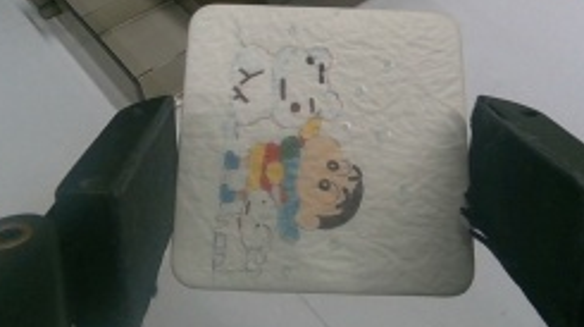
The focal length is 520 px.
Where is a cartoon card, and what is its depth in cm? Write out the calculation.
Pixel: (322, 180)
Endpoints: (182, 145), (466, 154)
Size in the image = √((466 - 182)² + (154 - 145)²) = 284 px
True size ≈ 5.1 cm
Distance = focal length · true size / size in the image = 520 · 5.1 / 284 = 9.3 cm
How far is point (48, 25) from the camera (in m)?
0.324
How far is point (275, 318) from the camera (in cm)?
21.0
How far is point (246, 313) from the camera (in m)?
0.211
